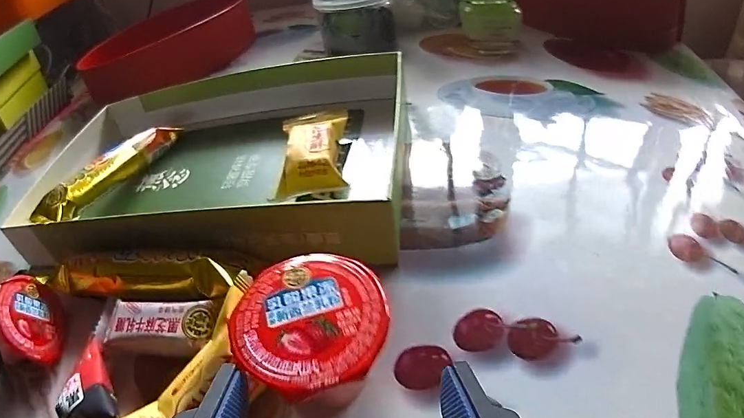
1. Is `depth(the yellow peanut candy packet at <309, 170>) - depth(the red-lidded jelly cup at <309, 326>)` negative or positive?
Positive.
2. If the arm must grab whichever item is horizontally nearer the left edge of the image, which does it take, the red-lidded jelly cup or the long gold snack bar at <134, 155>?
The long gold snack bar.
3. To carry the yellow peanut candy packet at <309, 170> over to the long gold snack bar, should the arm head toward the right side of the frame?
No.
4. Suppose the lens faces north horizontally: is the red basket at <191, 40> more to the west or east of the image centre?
West.
